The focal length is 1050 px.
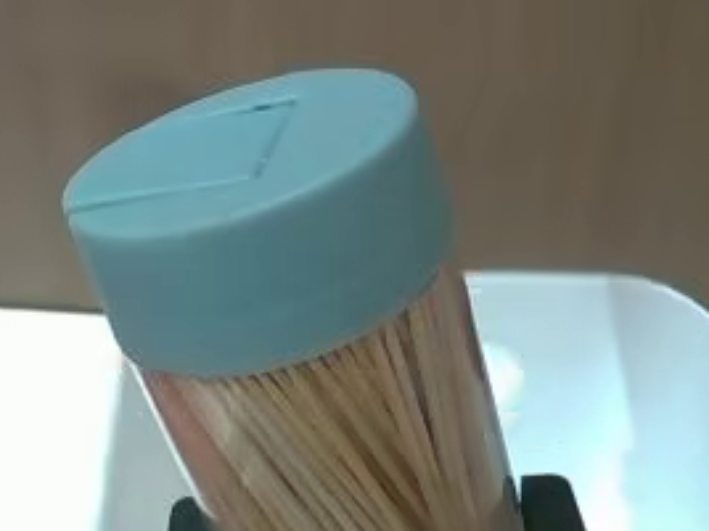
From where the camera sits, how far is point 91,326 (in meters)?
0.509

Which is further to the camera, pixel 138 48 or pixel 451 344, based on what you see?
pixel 138 48

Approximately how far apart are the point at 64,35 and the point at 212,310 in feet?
1.140

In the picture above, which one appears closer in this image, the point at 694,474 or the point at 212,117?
the point at 212,117

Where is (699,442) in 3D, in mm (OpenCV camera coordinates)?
(116, 59, 354)

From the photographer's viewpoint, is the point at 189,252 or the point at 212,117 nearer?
the point at 189,252

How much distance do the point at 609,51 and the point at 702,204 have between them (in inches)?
3.58

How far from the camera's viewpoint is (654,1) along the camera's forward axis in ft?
1.354

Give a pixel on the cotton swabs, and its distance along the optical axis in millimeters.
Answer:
(300,360), 116 millimeters

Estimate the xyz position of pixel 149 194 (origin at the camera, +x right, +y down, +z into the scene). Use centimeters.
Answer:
(-2.4, -0.8, 12.0)

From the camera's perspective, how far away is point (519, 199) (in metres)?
0.471

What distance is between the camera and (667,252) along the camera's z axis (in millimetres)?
486

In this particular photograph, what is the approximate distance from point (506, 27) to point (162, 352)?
0.332 m

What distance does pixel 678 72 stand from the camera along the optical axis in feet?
1.414

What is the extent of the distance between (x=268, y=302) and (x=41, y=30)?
352 millimetres

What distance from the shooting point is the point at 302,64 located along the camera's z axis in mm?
434

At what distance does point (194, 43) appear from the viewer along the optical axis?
1.409ft

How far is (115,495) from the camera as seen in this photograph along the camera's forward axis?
28.8 cm
